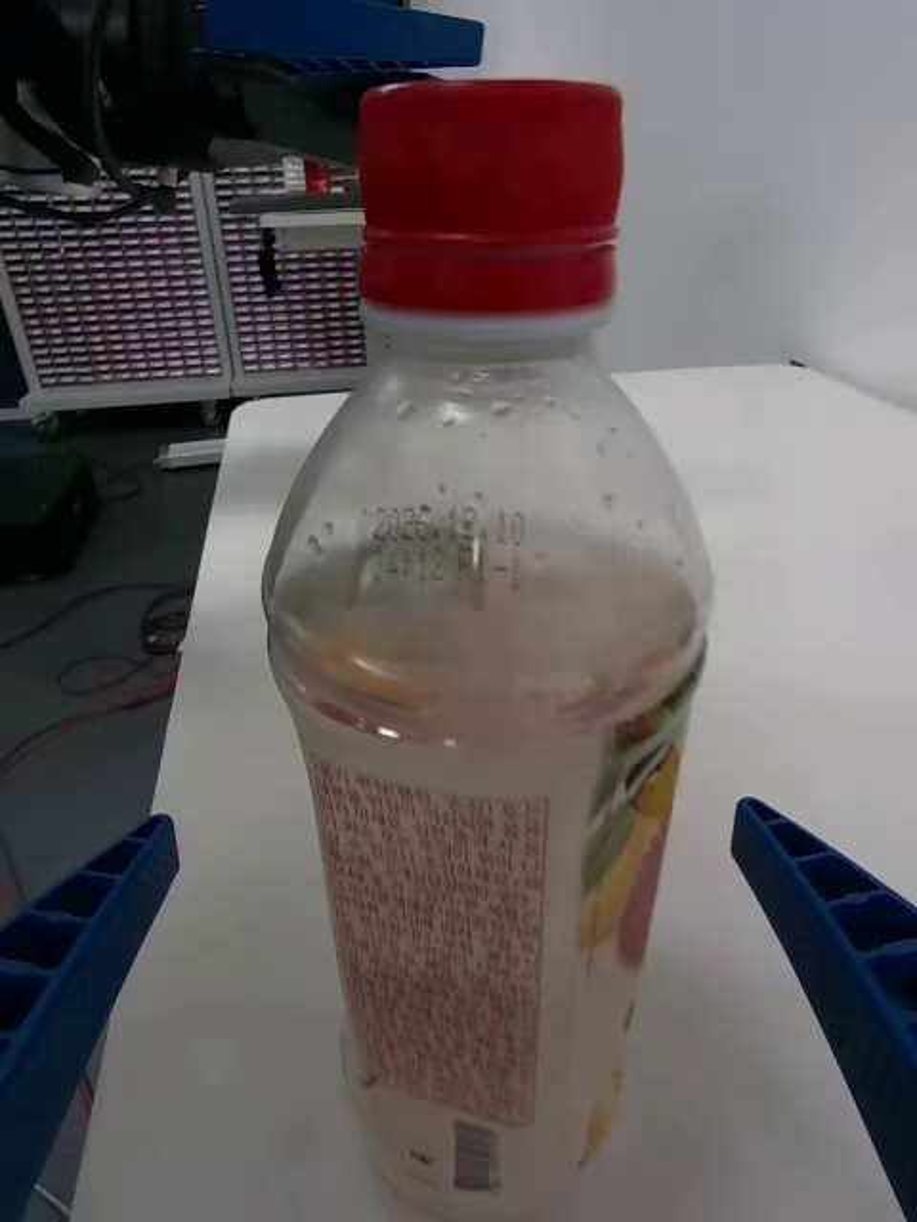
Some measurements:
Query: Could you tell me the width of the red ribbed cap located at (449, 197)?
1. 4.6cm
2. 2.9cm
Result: 2
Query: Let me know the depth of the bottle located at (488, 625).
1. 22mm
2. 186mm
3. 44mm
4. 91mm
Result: 4
